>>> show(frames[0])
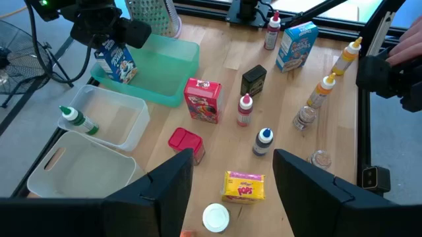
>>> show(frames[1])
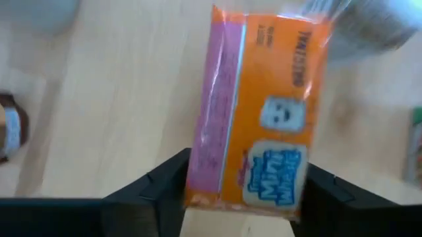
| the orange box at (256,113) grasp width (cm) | 3.7 |
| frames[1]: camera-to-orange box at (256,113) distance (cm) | 6.6 |
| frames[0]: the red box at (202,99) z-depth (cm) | 46.0 |
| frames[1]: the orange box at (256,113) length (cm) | 6.4 |
